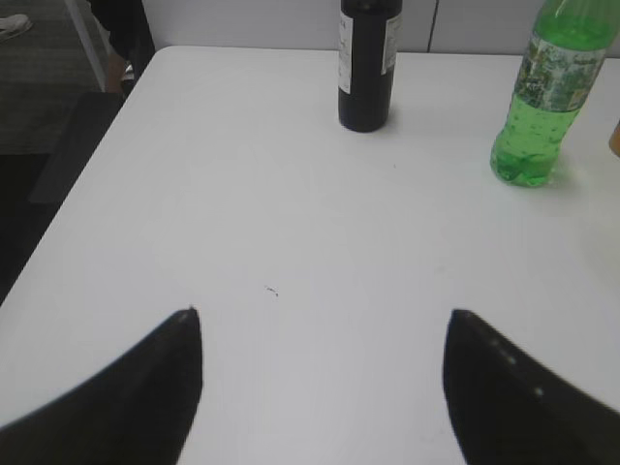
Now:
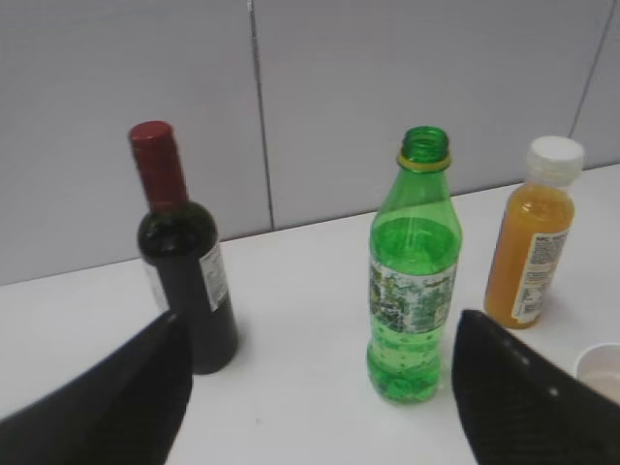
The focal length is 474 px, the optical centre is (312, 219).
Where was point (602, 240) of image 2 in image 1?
out of view
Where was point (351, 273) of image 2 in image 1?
[492, 98]
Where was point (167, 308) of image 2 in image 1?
[351, 63]
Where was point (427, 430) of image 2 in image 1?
[526, 206]
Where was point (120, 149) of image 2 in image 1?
out of view
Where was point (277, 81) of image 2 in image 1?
out of view
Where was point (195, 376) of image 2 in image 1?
[352, 132]
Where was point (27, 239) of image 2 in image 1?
[240, 11]
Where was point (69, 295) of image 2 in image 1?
[264, 62]
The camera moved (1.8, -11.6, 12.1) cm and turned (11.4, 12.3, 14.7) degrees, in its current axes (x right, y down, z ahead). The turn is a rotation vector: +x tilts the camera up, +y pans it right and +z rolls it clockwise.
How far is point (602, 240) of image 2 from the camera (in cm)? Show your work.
Match in image 1: out of view, so can't triangulate
Depth ≈ 55.0 cm
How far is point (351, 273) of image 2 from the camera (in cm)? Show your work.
Match in image 1: (492, 98)
Lens distortion: small
Without the rotation = (492, 98) rotated by (-11.4, -12.3, -14.7) degrees = (358, 172)
Shift in y = 172 − 273 = -101 px
Pixels from centre = 172 − 219 = -47 px
Depth = (focal length × move down − pixels from centre × move ahead) ÷ shift = (474 × (-11.6) − (-47) × 12.1) ÷ (-101) = (-5498.4 − (-568.7)) ÷ (-101) = -4929.7 ÷ (-101) = 48.8 cm
